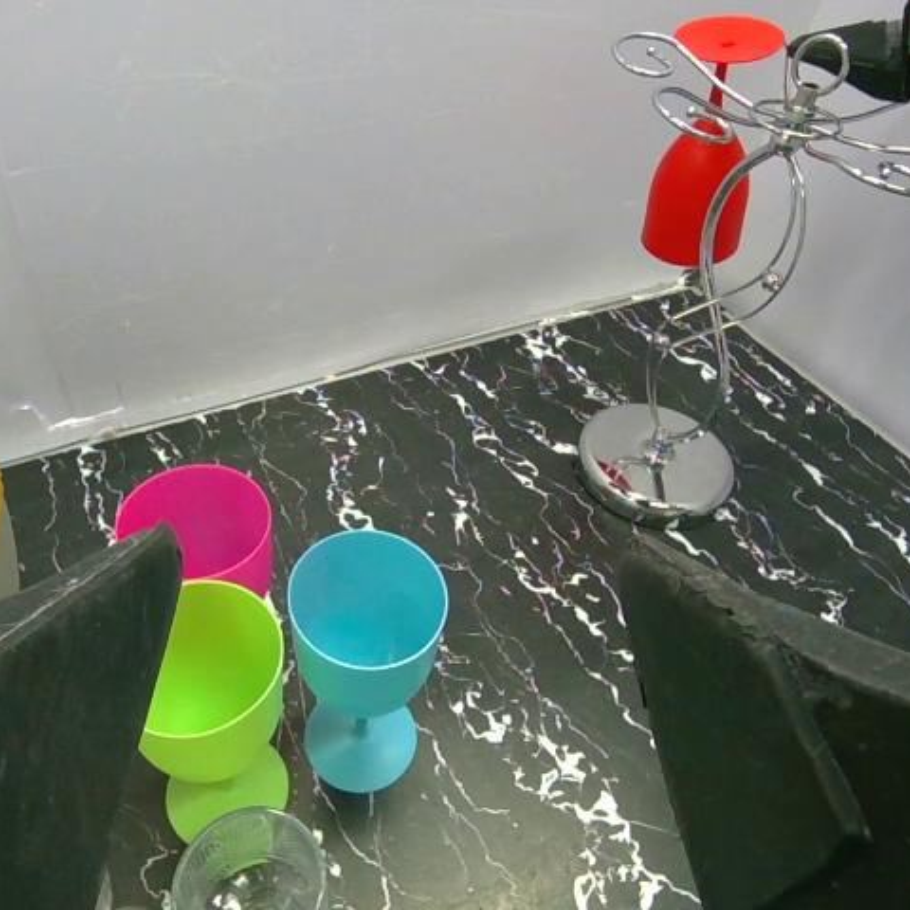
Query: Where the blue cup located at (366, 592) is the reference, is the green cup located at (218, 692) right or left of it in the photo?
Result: left
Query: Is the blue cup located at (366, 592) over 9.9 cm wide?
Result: no
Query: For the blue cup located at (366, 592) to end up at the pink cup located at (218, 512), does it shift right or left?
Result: left
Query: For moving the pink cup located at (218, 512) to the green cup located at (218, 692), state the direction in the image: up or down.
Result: down
